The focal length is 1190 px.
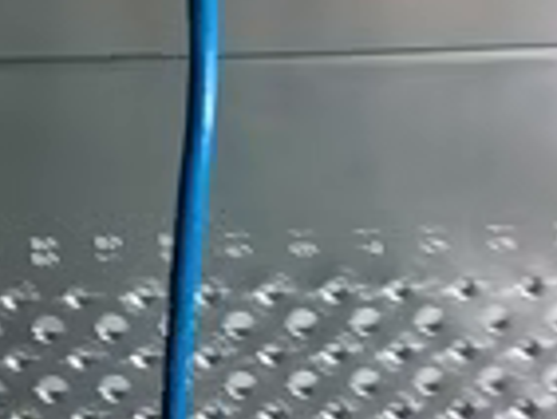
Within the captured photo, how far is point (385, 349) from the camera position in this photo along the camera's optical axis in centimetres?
37.4

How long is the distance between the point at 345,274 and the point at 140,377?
0.237ft

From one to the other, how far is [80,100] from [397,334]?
0.395 ft

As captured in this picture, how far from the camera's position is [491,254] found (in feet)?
1.214

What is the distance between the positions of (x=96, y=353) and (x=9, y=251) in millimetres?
42

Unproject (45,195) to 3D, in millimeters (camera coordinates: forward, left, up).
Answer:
(359, 71, 4)

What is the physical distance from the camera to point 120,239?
1.189 ft

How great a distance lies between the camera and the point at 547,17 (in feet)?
1.174

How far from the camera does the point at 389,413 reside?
0.378m

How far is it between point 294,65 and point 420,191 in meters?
0.054

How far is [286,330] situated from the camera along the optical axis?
0.371 m

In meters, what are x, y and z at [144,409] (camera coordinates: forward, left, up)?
(0.373, 0.043, -0.063)

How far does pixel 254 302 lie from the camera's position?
368 mm

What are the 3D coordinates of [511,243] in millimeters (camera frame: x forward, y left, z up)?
(370, -71, -11)

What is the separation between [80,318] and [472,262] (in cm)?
12.2

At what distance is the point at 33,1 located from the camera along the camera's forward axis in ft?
1.142

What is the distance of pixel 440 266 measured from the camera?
0.370m
